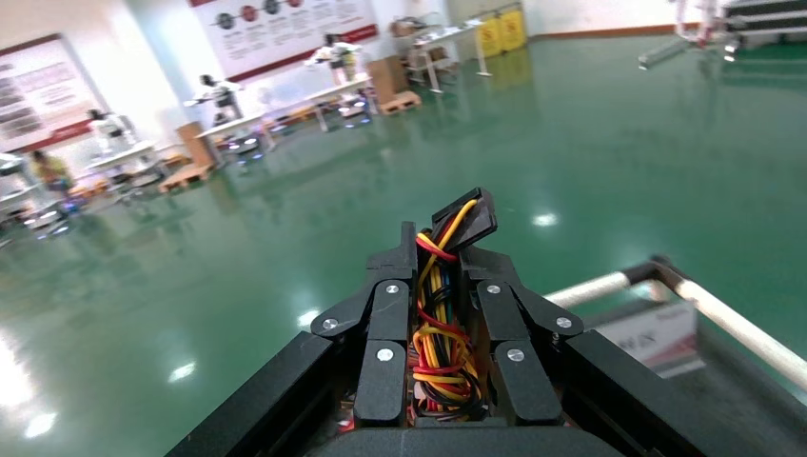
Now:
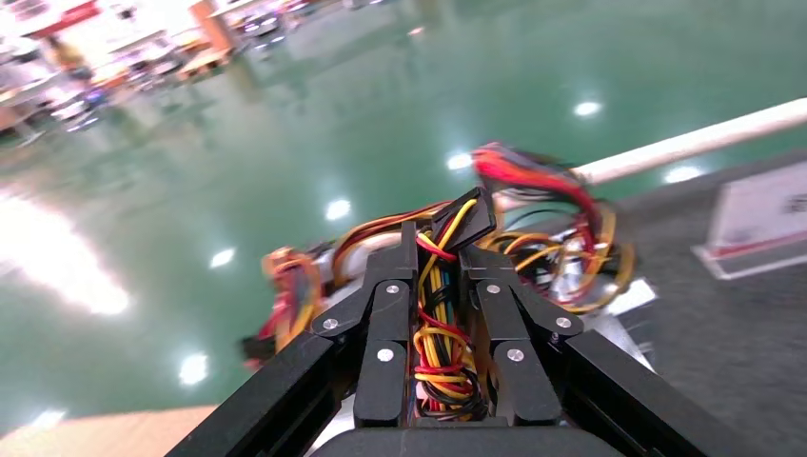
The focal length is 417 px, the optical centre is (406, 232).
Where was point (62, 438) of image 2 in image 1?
out of view
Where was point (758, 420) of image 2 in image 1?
out of view
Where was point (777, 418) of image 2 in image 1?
out of view
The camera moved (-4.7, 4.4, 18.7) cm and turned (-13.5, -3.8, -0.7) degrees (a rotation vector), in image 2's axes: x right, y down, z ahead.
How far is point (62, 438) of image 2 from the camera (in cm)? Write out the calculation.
In image 1: out of view, so can't triangulate
Depth by eye ≈ 49.8 cm
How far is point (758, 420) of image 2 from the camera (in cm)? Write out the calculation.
In image 1: out of view, so can't triangulate
Depth by eye ≈ 33.3 cm
